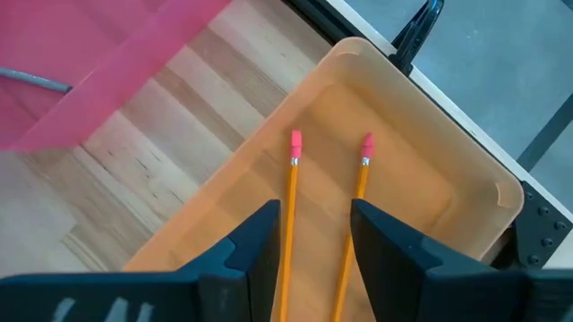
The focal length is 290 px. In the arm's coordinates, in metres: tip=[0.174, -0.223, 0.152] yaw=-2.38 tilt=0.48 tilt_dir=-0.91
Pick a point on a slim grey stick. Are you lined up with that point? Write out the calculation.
Slim grey stick: pixel (9, 72)
Spot straight below the gripper: (294, 202)
Error right in the image ≈ -0.257 m
Error up in the image ≈ 0.113 m
Image right, in the arm's axes = (cos(yaw), sin(yaw)) = (cos(-2.38), sin(-2.38)) = (-0.724, -0.690)
Image up, in the arm's axes = (-sin(yaw), cos(yaw)) = (0.690, -0.724)
Move = error right · image right + error up · image up = -0.257 · (-0.724, -0.690) + 0.113 · (0.690, -0.724) = (0.264, 0.096) m
Goal = tip + move = (0.174, -0.223) + (0.264, 0.096) = (0.438, -0.127) m
Length of the move = √(0.264² + 0.096²) = 0.281 m
Lined up (within 0.02 m)? 0.281 ≥ 0.02, so no
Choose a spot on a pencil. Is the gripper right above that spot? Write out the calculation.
Pencil: pixel (367, 151)
Spot straight below the gripper: (294, 202)
Error right in the image ≈ 0.067 m
Error up in the image ≈ 0.047 m
Image right, in the arm's axes = (cos(yaw), sin(yaw)) = (cos(-2.38), sin(-2.38)) = (-0.724, -0.690)
Image up, in the arm's axes = (-sin(yaw), cos(yaw)) = (0.690, -0.724)
Move = error right · image right + error up · image up = 0.067 · (-0.724, -0.690) + 0.047 · (0.690, -0.724) = (-0.016, -0.080) m
Goal = tip + move = (0.174, -0.223) + (-0.016, -0.080) = (0.158, -0.303) m
Length of the move = √((-0.016)² + (-0.080)²) = 0.082 m
Lined up (within 0.02 m)? 0.082 ≥ 0.02, so no
